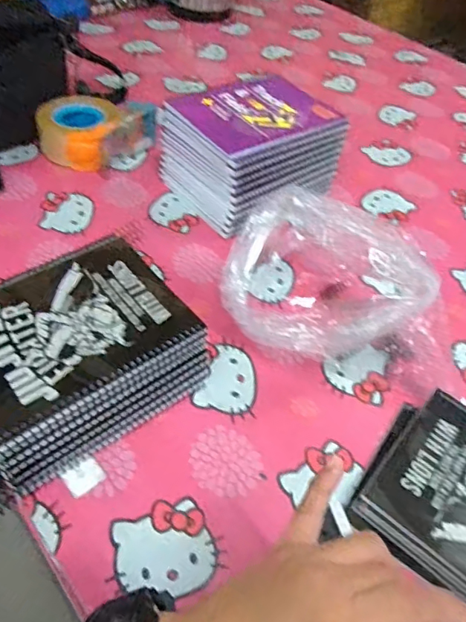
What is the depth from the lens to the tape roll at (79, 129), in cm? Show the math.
Opposite edges: (35, 115), (122, 115)
Physical size across the view ≈ 12.9 cm
Size in pixels = 122 - 35 = 87 px
Focal length ≈ 490 px
Distance from the camera = focal length * physical size / size in pixels = 490 * 12.9 / 87 = 72.7 cm
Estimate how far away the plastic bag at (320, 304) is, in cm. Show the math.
Opposite edges: (219, 283), (446, 353)
Physical size across the view ≈ 24.9 cm
Size in pixels = sqrt((446 - 219)^2 + (353 - 283)^2) = 238 px
Distance from the camera = focal length * physical size / size in pixels = 490 * 24.9 / 238 = 51.3 cm
